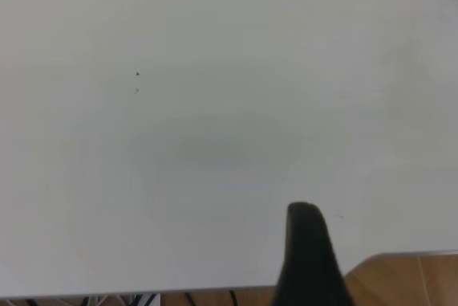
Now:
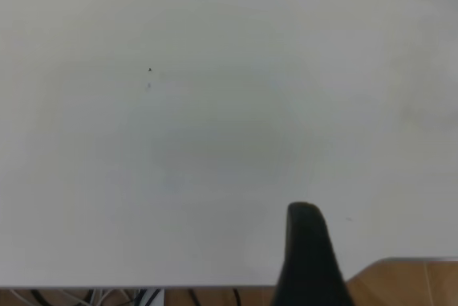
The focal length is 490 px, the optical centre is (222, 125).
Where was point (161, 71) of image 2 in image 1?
[150, 75]
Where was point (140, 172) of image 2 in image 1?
[132, 176]
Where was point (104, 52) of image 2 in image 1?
[92, 57]
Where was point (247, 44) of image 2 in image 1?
[235, 45]
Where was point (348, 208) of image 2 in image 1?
[341, 205]
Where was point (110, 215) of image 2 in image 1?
[102, 221]
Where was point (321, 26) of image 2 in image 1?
[308, 25]
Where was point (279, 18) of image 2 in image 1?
[266, 17]
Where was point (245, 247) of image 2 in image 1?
[240, 249]
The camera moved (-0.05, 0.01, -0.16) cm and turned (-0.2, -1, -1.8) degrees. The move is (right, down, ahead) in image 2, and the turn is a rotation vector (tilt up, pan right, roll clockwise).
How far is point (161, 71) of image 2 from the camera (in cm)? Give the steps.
Match in image 1: (150, 75)
Lens distortion: small
Corrected for the turn = (150, 75) rotated by (0.2, 1, 1.8) degrees = (160, 71)
Shift in x = 160 − 161 = -1 px, too small to triangulate
Depth ≈ 56.1 cm
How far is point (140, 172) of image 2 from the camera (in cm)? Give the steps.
Match in image 1: (132, 176)
Lens distortion: small
Corrected for the turn = (132, 176) rotated by (0.2, 1, 1.8) degrees = (139, 171)
Shift in x = 139 − 140 = -1 px, too small to triangulate
Depth ≈ 50.8 cm
